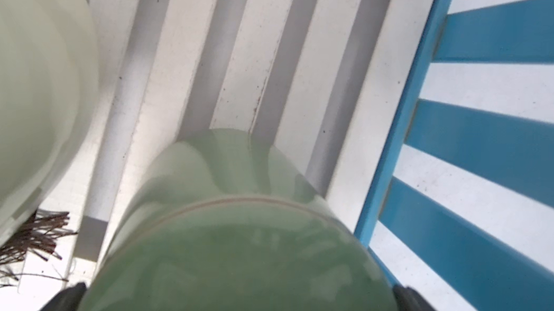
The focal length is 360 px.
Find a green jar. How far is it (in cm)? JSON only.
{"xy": [240, 293], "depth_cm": 6.6}
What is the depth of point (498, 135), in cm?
11.7
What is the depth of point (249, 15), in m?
0.156
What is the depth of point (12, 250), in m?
0.154
